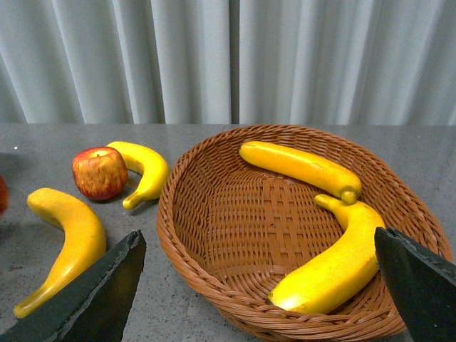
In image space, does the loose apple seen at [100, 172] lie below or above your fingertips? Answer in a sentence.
In the picture, the loose apple seen at [100, 172] is above the fingertips.
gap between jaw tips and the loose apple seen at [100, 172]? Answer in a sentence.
The separation between the fingertips and the loose apple seen at [100, 172] measures 12.5 in.
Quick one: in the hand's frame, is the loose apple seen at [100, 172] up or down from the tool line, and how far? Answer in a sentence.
For the arm to point straight at the loose apple seen at [100, 172], its up/down shift in the gripper frame is 4.4 in down.
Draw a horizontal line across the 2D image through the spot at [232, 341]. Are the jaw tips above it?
Yes.
